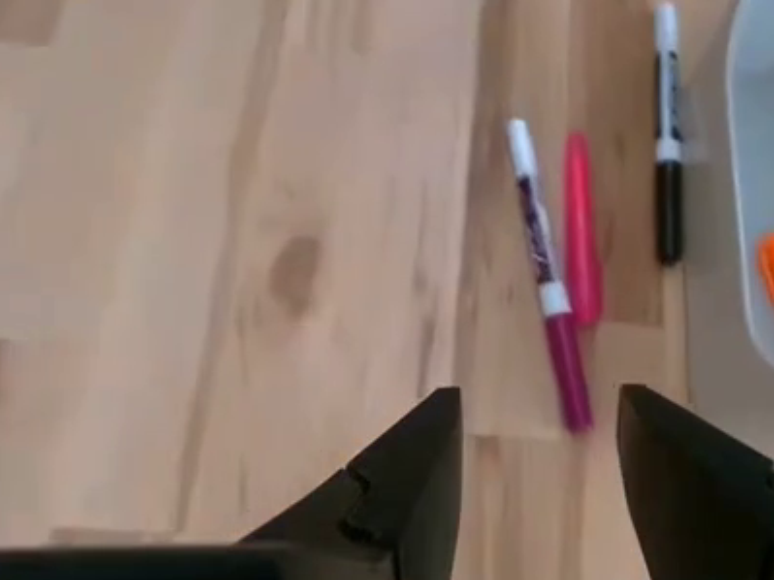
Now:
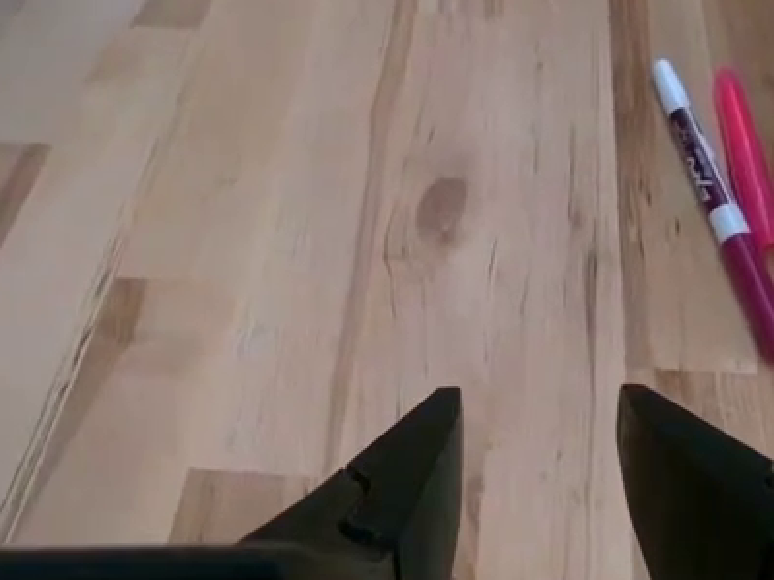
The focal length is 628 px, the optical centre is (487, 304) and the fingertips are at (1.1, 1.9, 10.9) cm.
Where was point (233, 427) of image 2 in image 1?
[91, 489]
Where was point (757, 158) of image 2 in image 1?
[588, 235]
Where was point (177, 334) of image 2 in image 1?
[38, 397]
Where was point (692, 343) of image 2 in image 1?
[507, 412]
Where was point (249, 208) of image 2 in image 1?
[106, 267]
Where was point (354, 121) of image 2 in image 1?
[212, 171]
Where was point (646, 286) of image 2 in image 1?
[475, 355]
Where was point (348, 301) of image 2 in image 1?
[201, 368]
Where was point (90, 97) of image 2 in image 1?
out of view
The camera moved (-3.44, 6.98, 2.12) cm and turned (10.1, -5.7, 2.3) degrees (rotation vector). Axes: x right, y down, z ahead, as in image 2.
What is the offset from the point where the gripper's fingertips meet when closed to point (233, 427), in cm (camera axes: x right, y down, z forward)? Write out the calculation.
In image 1: (91, 489)
Lens distortion: small
With the camera's turn undone = (91, 489) rotated by (-10.1, 5.7, -2.3) degrees = (159, 618)
Parallax in y = 618 - 427 = 191 px
Pixels from centre = 618 - 304 = 314 px
Depth = (focal length * move down - pixels from centre * move ahead) / parallax = (628 * 6.98 - 314 * 2.12) / 191 = (4383.44 - 665.68) / 191 = 3717.76 / 191 = 19.5 cm
Right of the camera = (x - centre x) * depth / focal length = (233 - 487) * 19.5 / 628 = -7.9 cm
Down from the camera = (y - centre y) * depth / focal length = (427 - 304) * 19.5 / 628 = 3.8 cm
From the fingertips = (right, down, depth) - fingertips = (-7.9, 3.8, 19.5) - (1.1, 1.9, 10.9) = (-9.0, 1.9, 8.6) cm
Between the fingers? no
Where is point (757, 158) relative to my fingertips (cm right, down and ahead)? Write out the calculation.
In image 1: (588, 235)
Lens distortion: small
With the camera's turn undone = (588, 235) rotated by (-10.1, 5.7, -2.3) degrees = (652, 340)
Parallax in y = 340 - 158 = 182 px
Pixels from centre = 340 - 304 = 36 px
Depth = (focal length * move down - pixels from centre * move ahead) / parallax = (628 * 6.98 - 36 * 2.12) / 182 = (4383.44 - 76.32) / 182 = 4307.12 / 182 = 23.7 cm
Right of the camera = (x - centre x) * depth / focal length = (757 - 487) * 23.7 / 628 = 10.2 cm
Down from the camera = (y - centre y) * depth / focal length = (158 - 304) * 23.7 / 628 = -5.5 cm
From the fingertips = (right, down, depth) - fingertips = (10.2, -5.5, 23.7) - (1.1, 1.9, 10.9) = (9.1, -7.4, 12.8) cm
Between the fingers? no
